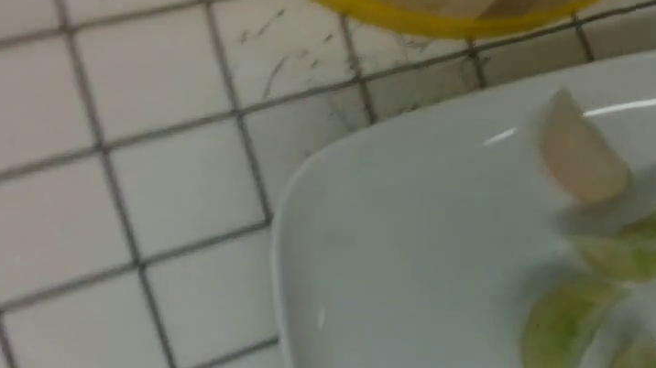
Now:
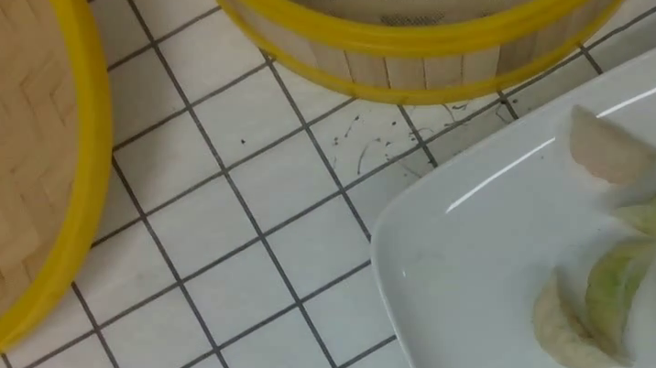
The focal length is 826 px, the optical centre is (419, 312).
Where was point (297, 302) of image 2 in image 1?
[136, 263]
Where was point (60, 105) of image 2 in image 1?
out of view
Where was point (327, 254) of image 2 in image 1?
[195, 206]
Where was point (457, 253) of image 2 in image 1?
[381, 246]
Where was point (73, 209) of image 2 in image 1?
out of view
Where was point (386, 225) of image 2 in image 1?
[301, 184]
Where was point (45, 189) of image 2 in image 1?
out of view
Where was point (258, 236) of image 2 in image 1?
[97, 147]
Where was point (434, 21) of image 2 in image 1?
out of view
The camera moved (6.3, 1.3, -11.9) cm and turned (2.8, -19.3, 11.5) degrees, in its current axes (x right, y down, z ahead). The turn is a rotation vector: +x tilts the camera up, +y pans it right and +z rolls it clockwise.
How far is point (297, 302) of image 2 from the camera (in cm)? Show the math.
Same point in image 1: (136, 263)
Lens distortion: small
With the camera's turn undone = (136, 263) rotated by (-2.8, 19.3, -11.5) degrees = (423, 332)
Shift in x = 423 − 297 = 126 px
Pixels from centre = 423 − 419 = 4 px
Depth = (focal length × move right − pixels from centre × move ahead) / shift = (826 × 6.3 − 4 × (-11.9)) / 126 = (5203.8 − (-47.6)) / 126 = 5251.4 / 126 = 41.7 cm
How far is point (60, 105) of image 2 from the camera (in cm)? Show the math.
Same point in image 1: out of view, so can't triangulate
Depth by eye ≈ 37.8 cm
